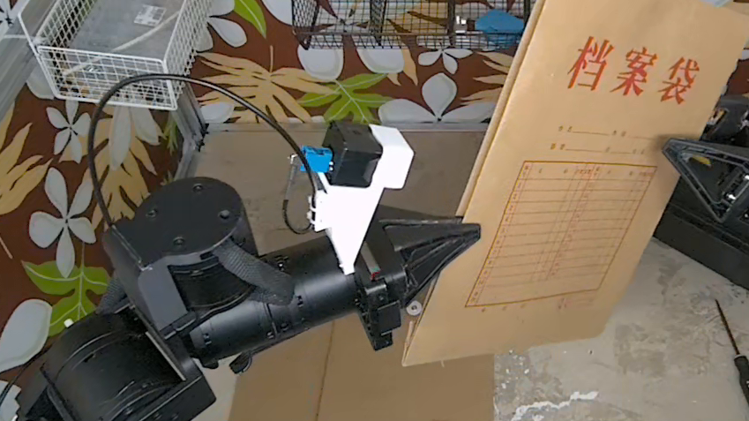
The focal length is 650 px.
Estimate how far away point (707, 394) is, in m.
0.922
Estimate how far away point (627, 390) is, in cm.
92.3
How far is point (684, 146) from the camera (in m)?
0.530
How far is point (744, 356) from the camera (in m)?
0.936
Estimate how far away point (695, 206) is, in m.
0.537
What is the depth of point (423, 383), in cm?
91.7
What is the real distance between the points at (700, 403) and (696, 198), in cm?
48.2
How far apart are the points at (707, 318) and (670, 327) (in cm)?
6.2
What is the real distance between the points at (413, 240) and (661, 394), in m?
0.632
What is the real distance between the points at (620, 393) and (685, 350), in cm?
11.8
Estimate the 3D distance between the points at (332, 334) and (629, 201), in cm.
54.7
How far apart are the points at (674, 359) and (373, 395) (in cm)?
43.6
